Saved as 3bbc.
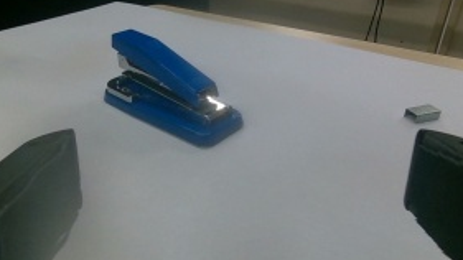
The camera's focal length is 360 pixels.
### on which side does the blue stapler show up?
Left.

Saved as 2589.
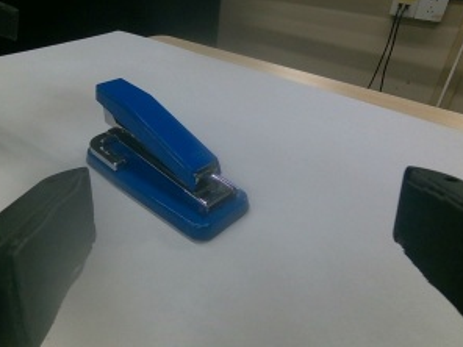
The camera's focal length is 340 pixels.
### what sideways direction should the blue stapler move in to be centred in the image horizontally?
Right.

